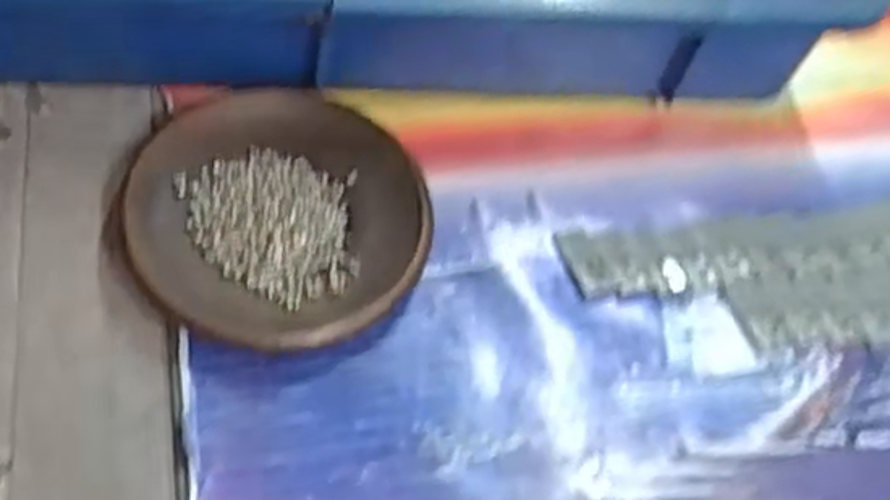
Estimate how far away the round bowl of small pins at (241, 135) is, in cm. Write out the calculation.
Edge pixels: (116, 220), (434, 220)
True size ~ 12.0 cm
Apparent size = 434 - 116 = 318 px
Focal length ~ 1090 px
Depth = focal length * true size / apparent size = 1090 * 12.0 / 318 = 41.1 cm
